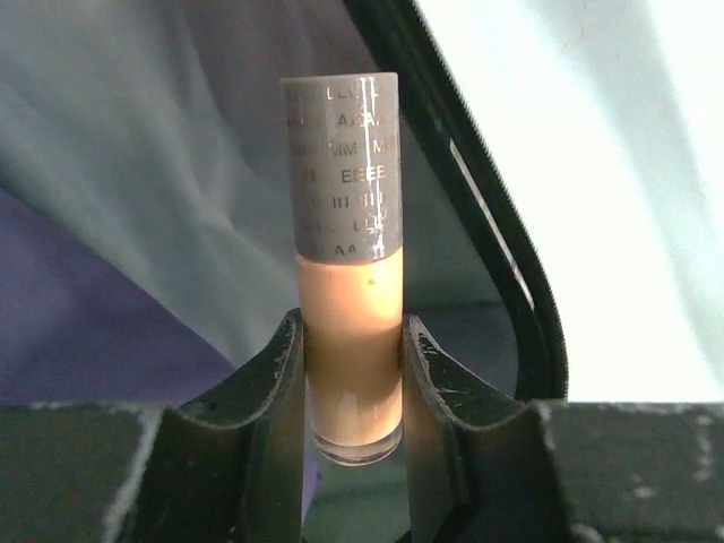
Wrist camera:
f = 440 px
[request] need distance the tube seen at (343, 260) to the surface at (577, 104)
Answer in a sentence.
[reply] The distance of the tube seen at (343, 260) from the surface at (577, 104) is about 284 mm.
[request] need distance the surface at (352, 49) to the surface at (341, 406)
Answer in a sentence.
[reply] The distance of the surface at (352, 49) from the surface at (341, 406) is about 123 mm.
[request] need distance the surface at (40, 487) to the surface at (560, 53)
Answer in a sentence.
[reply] The distance of the surface at (40, 487) from the surface at (560, 53) is about 361 mm.
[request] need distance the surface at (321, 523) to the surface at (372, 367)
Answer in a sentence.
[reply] The distance of the surface at (321, 523) from the surface at (372, 367) is about 115 mm.
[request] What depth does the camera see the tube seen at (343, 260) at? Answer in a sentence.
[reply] Measured from the camera, the tube seen at (343, 260) is 113 mm away.
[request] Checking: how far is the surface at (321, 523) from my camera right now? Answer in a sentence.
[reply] Seen from the camera, the surface at (321, 523) lies at a depth of 197 mm.
